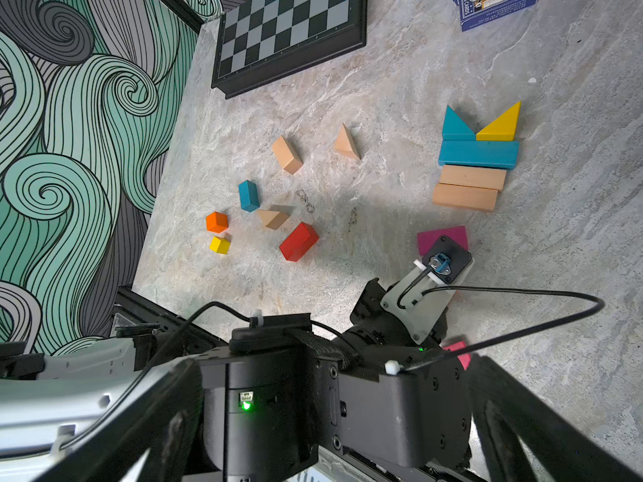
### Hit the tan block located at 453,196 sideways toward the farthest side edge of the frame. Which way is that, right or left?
left

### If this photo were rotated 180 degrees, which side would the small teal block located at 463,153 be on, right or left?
left

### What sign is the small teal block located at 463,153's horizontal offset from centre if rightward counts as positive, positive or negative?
positive

